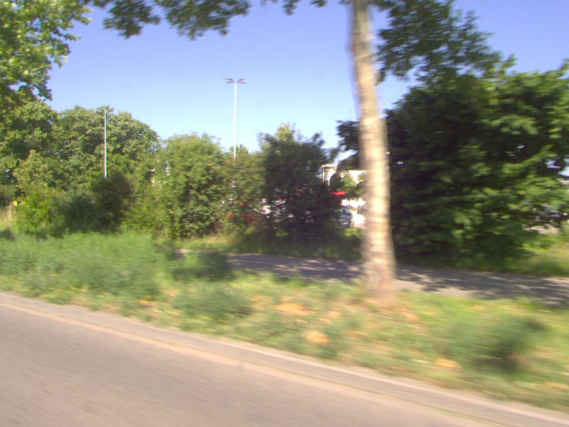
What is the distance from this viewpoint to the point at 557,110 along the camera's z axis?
10.8 metres

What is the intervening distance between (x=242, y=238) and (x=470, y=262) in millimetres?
8500

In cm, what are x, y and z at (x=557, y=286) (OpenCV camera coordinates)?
(539, 138, 856)

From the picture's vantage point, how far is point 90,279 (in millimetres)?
7118

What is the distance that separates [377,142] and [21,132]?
8543 centimetres

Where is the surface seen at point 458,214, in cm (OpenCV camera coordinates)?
(439, 2, 1101)

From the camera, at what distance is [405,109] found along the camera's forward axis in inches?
498

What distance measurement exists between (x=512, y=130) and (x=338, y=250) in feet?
20.3

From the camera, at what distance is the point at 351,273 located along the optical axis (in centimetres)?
1023

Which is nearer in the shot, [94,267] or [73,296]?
[73,296]

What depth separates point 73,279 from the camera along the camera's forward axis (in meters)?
7.64

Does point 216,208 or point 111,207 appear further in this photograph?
point 111,207

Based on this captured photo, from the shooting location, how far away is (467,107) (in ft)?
35.4

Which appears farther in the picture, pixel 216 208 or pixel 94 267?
pixel 216 208

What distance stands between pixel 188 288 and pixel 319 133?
9.47 meters

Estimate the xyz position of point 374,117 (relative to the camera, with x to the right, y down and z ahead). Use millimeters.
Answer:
(1166, -1194, 5687)

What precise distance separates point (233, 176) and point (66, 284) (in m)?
9.60

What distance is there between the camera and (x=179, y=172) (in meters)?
16.8

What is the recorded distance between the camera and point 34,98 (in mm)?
17085

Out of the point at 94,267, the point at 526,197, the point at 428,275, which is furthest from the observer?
the point at 526,197

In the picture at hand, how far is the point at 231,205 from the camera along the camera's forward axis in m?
18.1

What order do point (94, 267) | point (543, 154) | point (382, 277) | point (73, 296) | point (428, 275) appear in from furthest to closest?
1. point (543, 154)
2. point (428, 275)
3. point (94, 267)
4. point (73, 296)
5. point (382, 277)

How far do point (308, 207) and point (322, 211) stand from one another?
471 millimetres
